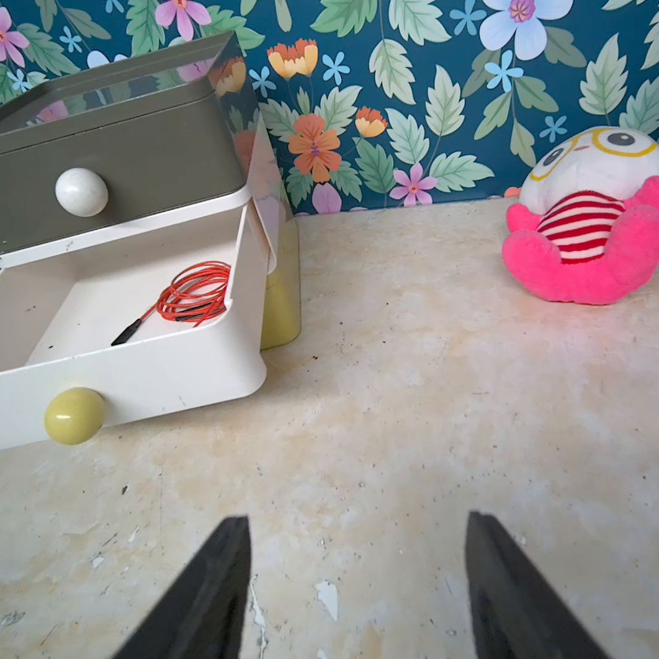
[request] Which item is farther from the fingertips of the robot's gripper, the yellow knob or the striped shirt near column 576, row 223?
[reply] striped shirt
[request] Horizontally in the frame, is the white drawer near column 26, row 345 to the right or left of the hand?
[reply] left
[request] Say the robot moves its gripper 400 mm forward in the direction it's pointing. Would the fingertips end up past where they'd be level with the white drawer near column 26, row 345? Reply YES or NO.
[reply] YES
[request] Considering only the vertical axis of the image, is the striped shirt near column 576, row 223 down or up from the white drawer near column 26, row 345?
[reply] up
